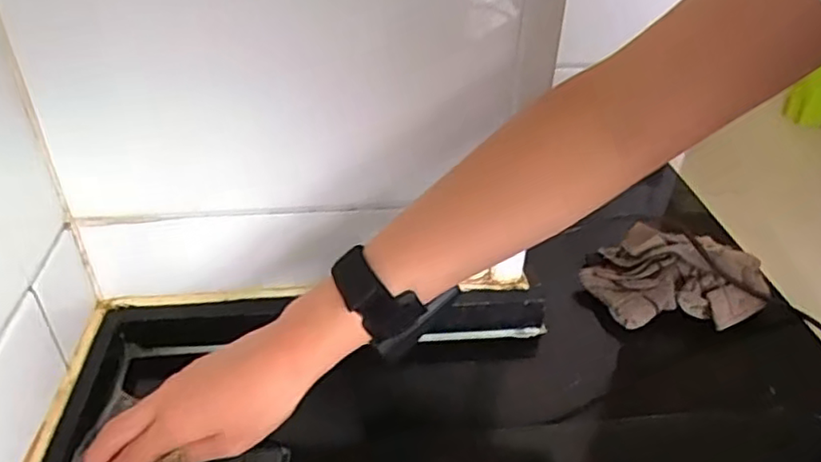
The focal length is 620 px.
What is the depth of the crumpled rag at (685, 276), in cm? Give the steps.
Edge pixels: (578, 274), (763, 277)
Actual size ≈ 15.3 cm
Apparent size = √((763 − 578)² + (277 − 274)²) = 185 px
Depth = focal length × actual size ÷ apparent size = 620 × 15.3 ÷ 185 = 51.3 cm
